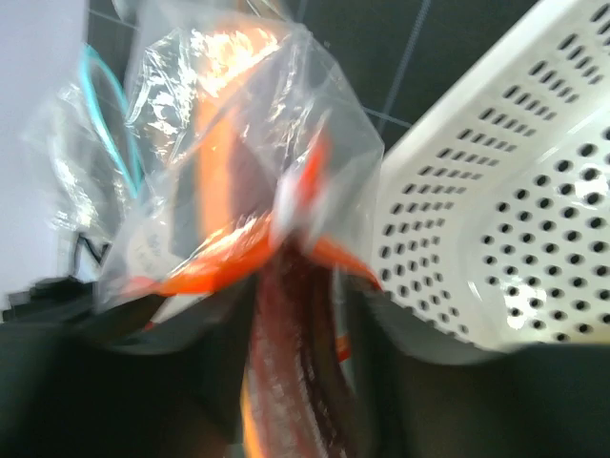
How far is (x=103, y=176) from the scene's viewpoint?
1.714ft

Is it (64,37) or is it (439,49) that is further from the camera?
(64,37)

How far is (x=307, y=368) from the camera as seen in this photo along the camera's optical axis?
0.469 ft

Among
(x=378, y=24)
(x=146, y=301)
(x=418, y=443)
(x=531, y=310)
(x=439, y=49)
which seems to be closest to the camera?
(x=418, y=443)

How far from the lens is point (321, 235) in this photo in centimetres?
13.3

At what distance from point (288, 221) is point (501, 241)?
146mm

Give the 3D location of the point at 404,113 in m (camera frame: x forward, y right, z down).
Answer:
(0.246, 0.065, -0.076)

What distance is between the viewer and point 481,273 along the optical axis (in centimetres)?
22.1

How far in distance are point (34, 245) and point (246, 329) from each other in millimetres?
761

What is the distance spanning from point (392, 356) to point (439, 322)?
0.503 ft

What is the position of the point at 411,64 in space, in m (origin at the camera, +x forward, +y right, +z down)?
(0.240, 0.068, -0.106)

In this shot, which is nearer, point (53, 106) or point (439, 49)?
point (439, 49)

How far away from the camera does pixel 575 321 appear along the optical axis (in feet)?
0.636

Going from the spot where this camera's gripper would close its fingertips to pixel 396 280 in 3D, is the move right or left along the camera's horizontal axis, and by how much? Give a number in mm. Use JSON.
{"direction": "right", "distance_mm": 50}

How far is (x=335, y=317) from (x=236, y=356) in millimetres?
48

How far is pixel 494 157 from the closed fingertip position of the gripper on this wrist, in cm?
10.9

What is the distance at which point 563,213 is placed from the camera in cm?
19.3

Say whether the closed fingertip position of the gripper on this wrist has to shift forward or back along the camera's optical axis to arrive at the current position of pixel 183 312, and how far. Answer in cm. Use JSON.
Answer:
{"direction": "back", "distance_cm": 5.8}

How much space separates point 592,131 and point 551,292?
84 millimetres

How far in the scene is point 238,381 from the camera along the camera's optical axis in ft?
0.370

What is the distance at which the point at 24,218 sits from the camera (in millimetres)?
665

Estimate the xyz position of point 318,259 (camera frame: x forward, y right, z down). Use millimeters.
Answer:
(133, 4, 11)

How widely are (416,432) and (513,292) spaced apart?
0.586ft

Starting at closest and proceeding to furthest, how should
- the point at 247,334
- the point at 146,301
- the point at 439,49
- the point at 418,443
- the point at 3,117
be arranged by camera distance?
the point at 418,443 → the point at 247,334 → the point at 146,301 → the point at 439,49 → the point at 3,117

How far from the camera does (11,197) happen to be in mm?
636

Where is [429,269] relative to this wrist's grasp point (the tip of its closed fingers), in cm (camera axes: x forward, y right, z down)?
(6.7, 7.4, 0.6)
